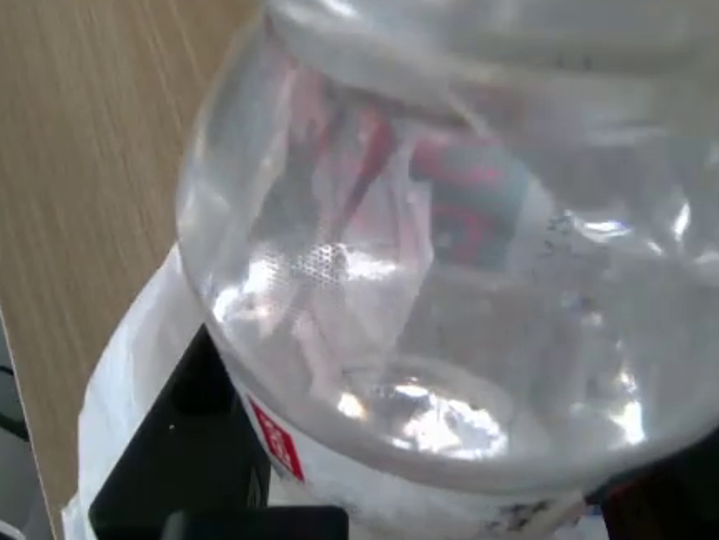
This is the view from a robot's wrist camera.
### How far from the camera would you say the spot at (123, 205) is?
303 millimetres, roughly.

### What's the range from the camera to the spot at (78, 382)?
I'd estimate 269 millimetres.

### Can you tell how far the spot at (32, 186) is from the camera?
It's roughly 298 millimetres from the lens.

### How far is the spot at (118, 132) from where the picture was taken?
Around 317 millimetres.

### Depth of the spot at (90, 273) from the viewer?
It's roughly 288 millimetres from the lens.

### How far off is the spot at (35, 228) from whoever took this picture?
Somewhere near 291 millimetres.

